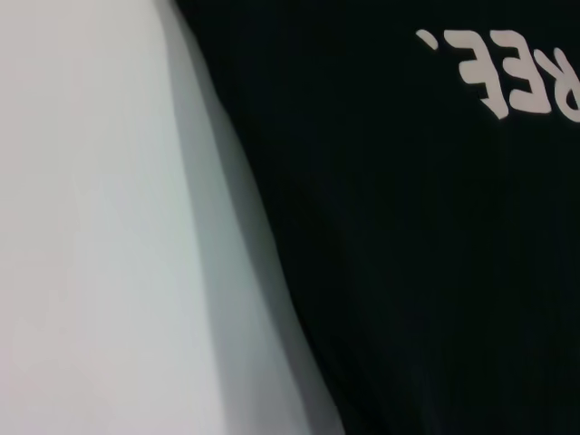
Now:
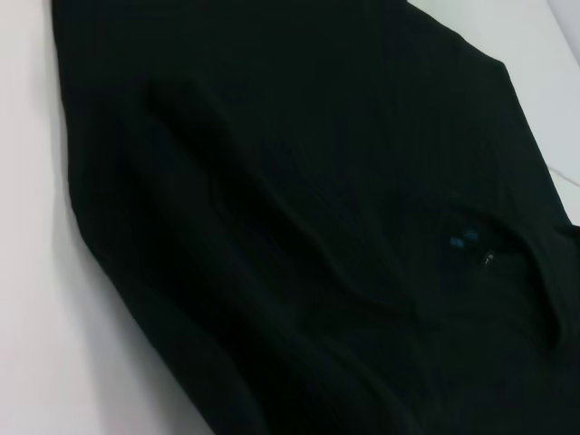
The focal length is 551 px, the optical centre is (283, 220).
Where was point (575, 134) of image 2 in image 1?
out of view
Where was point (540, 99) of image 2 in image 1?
out of view
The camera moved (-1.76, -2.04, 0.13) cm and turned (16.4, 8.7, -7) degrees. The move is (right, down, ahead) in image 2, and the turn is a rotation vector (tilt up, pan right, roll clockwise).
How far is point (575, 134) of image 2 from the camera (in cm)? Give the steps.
In image 1: out of view, so can't triangulate
Estimated depth ≈ 70.2 cm
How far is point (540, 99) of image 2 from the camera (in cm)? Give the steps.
In image 1: out of view, so can't triangulate
Estimated depth ≈ 67.1 cm
